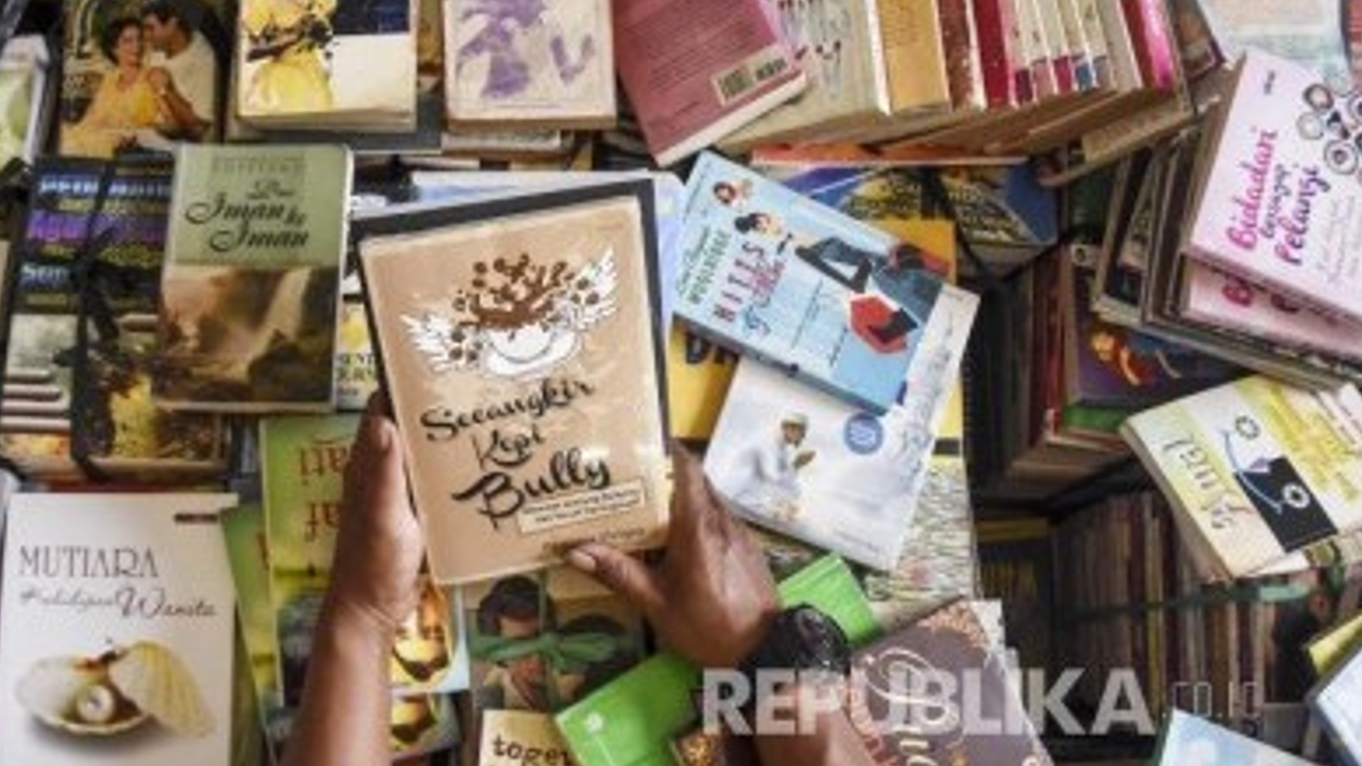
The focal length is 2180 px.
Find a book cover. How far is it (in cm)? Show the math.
Pixel: (523, 372)
Edge pixels: (505, 197), (547, 564)
Apparent size = √((547 − 505)² + (564 − 197)²) = 369 px
Physical size ≈ 19.8 cm
Depth = focal length × physical size ÷ apparent size = 2180 × 19.8 ÷ 369 = 117.0 cm
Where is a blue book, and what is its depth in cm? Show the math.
Pixel: (800, 285)
Edge pixels: (684, 208), (915, 355)
Apparent size = √((915 − 684)² + (355 − 208)²) = 274 px
Physical size ≈ 15.8 cm
Depth = focal length × physical size ÷ apparent size = 2180 × 15.8 ÷ 274 = 125.7 cm
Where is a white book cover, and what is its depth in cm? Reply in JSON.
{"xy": [113, 673], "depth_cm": 120.2}
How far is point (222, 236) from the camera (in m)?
1.203
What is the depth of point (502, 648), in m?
1.212
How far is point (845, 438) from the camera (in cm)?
125.1
